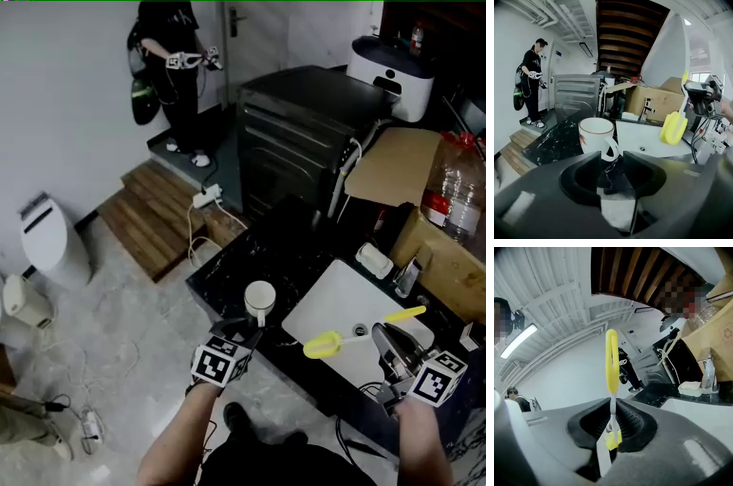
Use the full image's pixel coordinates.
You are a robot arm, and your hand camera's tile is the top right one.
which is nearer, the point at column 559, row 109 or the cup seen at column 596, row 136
cup seen at column 596, row 136
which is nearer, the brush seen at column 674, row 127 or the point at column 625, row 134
brush seen at column 674, row 127
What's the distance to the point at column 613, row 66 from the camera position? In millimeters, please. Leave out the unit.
1879
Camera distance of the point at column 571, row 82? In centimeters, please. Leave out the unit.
57.0
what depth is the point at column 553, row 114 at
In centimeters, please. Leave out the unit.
148.7
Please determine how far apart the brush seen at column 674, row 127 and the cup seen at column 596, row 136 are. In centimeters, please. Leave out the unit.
18.5
